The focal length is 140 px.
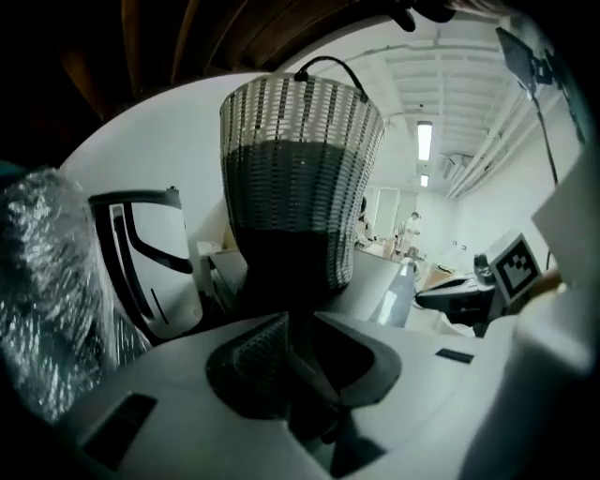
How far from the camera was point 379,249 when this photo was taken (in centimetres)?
341.4

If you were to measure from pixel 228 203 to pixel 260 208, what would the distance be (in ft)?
0.330

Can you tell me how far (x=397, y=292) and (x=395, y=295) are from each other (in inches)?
0.75

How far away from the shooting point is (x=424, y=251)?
386.0 cm

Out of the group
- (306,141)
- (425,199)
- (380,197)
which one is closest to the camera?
(306,141)

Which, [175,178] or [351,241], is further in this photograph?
[175,178]

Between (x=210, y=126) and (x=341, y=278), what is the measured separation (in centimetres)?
149.0

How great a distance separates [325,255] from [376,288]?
0.186 m

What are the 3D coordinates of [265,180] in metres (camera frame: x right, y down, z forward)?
(-0.055, -0.102, 0.224)

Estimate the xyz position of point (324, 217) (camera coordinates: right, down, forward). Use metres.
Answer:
(0.048, -0.044, 0.251)

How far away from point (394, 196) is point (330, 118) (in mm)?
5919

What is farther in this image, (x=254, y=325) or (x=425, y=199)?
(x=425, y=199)

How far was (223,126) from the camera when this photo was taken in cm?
23.4

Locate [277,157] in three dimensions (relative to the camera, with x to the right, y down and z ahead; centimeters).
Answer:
(-3.5, -13.5, 20.9)

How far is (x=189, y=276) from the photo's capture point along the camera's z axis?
73.8 cm

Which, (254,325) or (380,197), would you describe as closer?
(254,325)

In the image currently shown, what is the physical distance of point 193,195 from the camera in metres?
1.003

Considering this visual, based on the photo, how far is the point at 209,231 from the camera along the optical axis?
1.190 metres

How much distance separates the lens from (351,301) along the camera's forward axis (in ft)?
0.917

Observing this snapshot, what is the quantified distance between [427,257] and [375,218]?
7.946ft

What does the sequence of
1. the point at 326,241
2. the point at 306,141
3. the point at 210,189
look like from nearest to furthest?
the point at 306,141
the point at 326,241
the point at 210,189

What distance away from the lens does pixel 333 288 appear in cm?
30.4

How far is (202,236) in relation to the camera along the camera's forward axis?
1145 mm
